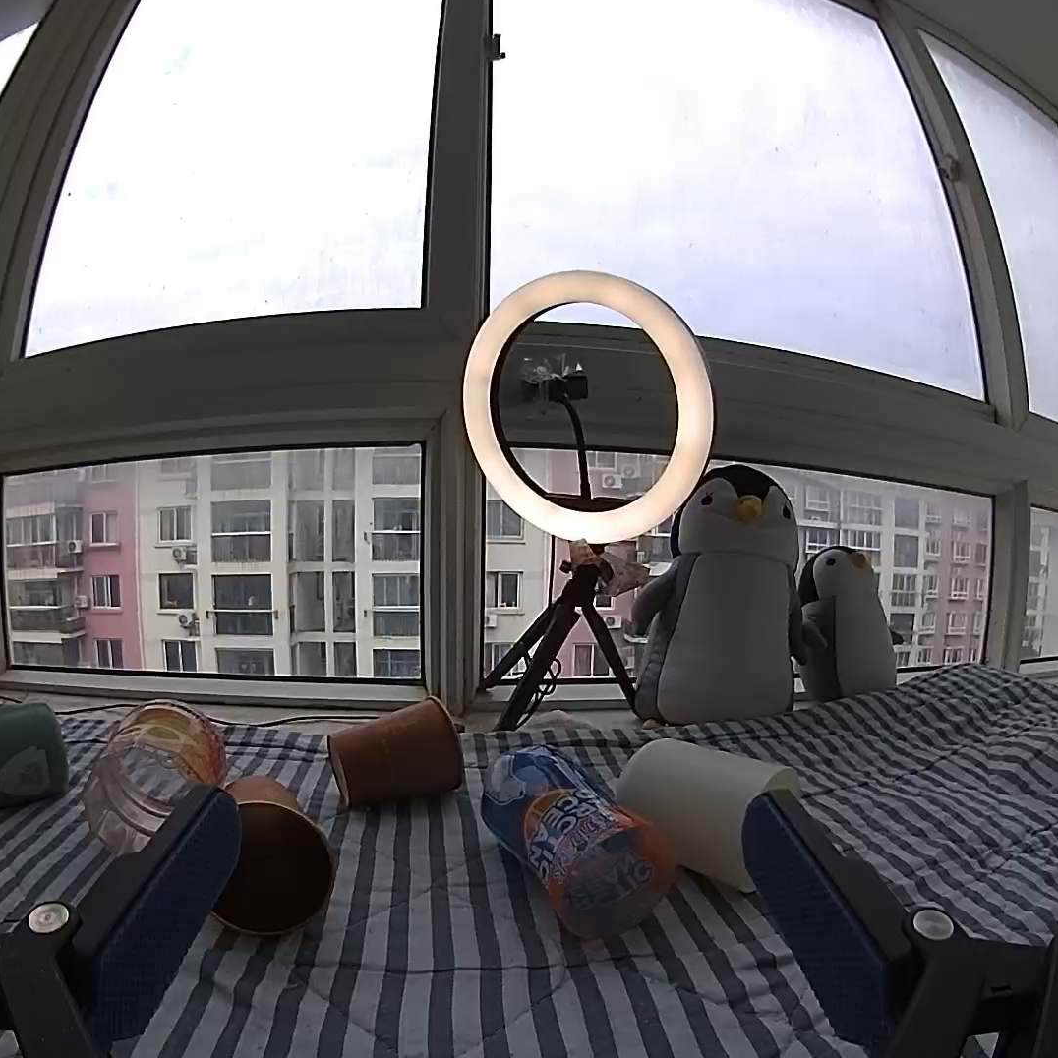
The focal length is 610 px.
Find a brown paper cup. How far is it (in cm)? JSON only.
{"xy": [406, 751], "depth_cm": 42.3}
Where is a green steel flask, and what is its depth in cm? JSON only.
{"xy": [2, 756], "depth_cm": 33.5}
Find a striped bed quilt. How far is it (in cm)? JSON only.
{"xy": [428, 1049], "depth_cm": 19.5}
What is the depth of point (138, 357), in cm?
61.6
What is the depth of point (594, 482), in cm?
63.1
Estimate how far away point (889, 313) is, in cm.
71.3
